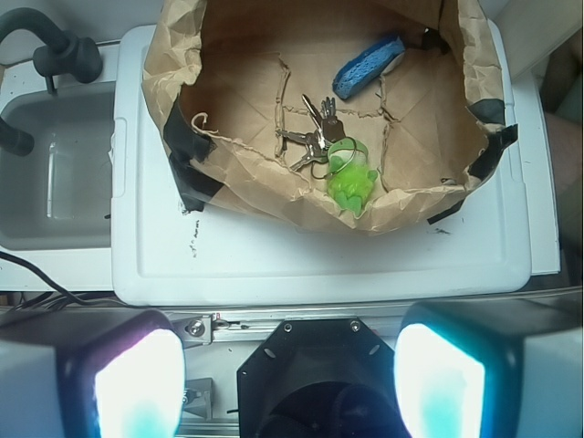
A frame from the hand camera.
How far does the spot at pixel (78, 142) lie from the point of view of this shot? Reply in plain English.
Depth: 12.4 inches.
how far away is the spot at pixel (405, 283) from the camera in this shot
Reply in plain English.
11.1 inches from the camera.
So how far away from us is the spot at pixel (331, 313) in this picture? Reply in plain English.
The camera is 11.2 inches from the spot at pixel (331, 313).
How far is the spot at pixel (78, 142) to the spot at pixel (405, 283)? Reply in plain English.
Just about 14.5 inches.
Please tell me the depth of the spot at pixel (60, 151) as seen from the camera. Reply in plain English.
Somewhere near 12.4 inches.
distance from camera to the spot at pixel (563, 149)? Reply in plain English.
11.8 inches or so.
